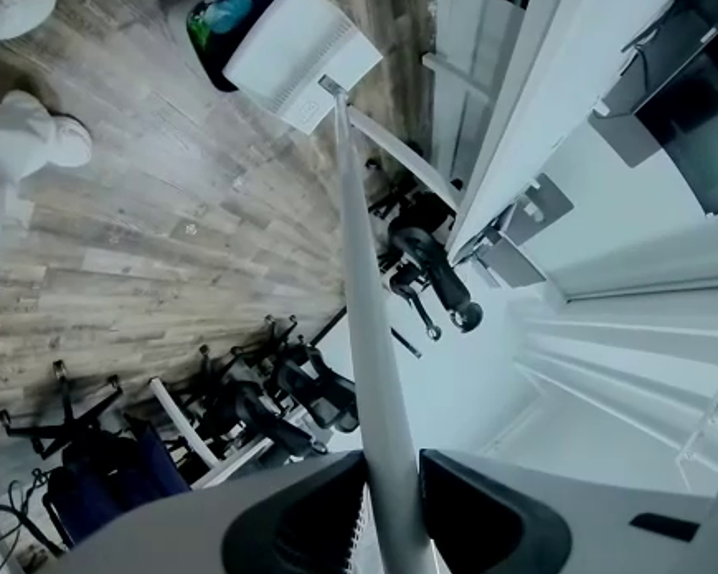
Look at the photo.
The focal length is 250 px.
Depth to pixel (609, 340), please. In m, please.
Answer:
1.248 m
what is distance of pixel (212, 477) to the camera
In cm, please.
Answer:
103.3 cm
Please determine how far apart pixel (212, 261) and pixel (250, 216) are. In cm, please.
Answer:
28.3 cm
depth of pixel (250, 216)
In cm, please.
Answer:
116.6 cm
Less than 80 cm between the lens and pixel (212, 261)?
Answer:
no
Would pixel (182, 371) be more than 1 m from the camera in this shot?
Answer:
yes
